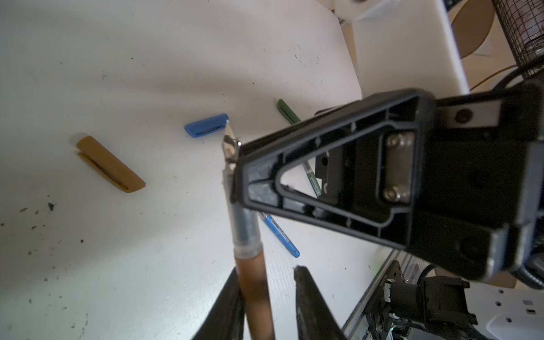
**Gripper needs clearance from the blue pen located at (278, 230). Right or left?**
left

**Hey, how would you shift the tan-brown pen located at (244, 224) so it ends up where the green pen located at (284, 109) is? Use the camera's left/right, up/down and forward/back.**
3.2 cm to the right / 11.8 cm up / 27.0 cm forward

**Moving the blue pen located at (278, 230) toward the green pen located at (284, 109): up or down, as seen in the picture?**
up

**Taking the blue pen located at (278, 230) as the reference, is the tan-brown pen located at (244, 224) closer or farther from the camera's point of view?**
closer

